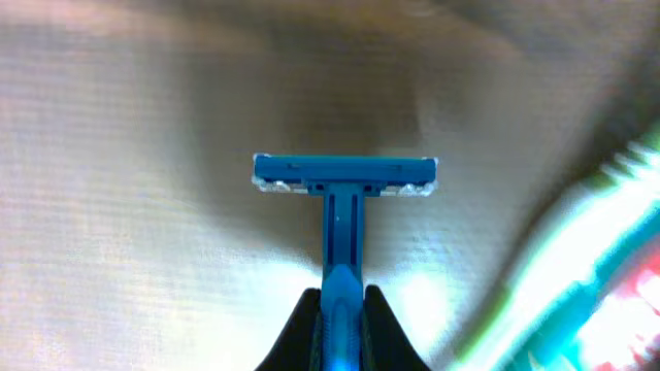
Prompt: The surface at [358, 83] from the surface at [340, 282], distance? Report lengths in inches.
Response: 2 inches.

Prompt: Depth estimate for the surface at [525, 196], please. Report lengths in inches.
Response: 4 inches.

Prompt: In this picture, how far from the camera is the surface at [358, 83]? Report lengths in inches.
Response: 3 inches.

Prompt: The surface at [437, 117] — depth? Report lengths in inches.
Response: 3 inches.

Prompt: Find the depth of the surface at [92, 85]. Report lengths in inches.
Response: 3 inches.

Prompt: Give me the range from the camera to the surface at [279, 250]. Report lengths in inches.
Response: 4 inches.

